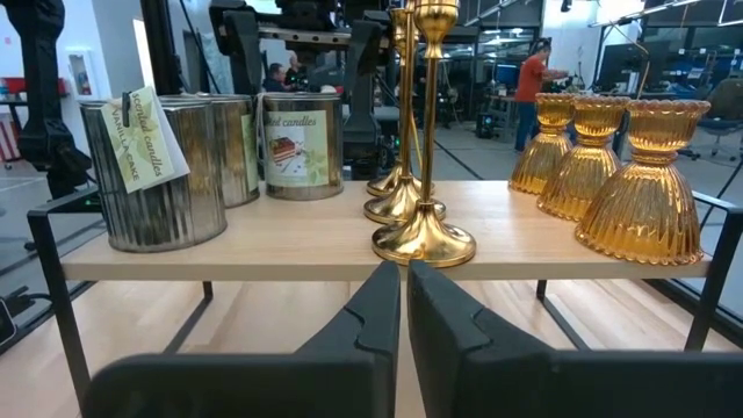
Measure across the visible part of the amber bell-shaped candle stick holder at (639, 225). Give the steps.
Real size ≈ 9.7 cm
Opposite edges: (638, 261), (644, 101)
Size in the image = sqrt((644 - 638)^2 + (261 - 101)^2) = 160 px
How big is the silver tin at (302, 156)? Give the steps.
Real size ≈ 9.3 cm
Opposite edges: (301, 92), (303, 199)
Size in the image = sqrt((303 - 301)^2 + (199 - 92)^2) = 107 px
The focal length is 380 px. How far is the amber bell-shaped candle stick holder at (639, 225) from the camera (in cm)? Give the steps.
Distance from the camera = focal length * real size / size in the image = 380 * 9.7 / 160 = 23.0 cm
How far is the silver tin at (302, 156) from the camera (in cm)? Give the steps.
Distance from the camera = focal length * real size / size in the image = 380 * 9.3 / 107 = 33.0 cm
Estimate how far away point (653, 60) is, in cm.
397.6
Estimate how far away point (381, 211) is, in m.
0.297
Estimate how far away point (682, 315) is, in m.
0.421
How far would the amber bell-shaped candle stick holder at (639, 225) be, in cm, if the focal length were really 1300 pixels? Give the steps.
Distance from the camera = focal length * real size / size in the image = 1300 * 9.7 / 160 = 78.8 cm
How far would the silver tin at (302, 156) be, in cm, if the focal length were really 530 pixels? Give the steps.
Distance from the camera = focal length * real size / size in the image = 530 * 9.3 / 107 = 46.1 cm
